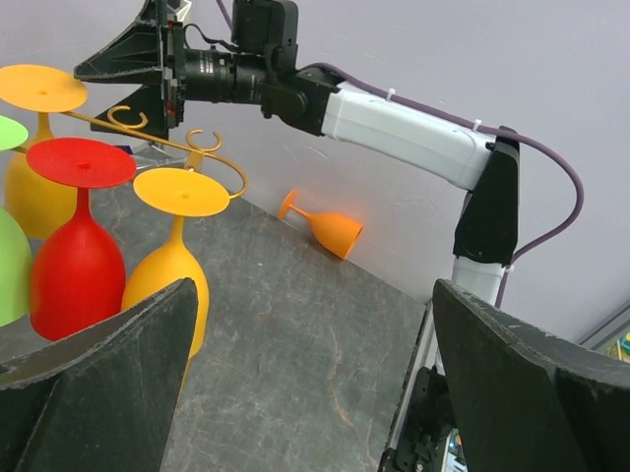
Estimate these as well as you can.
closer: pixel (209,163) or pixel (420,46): pixel (420,46)
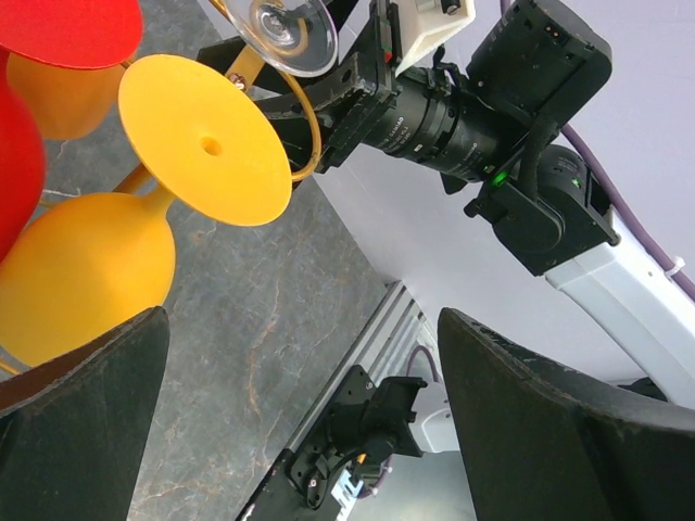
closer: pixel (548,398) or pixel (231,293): pixel (548,398)
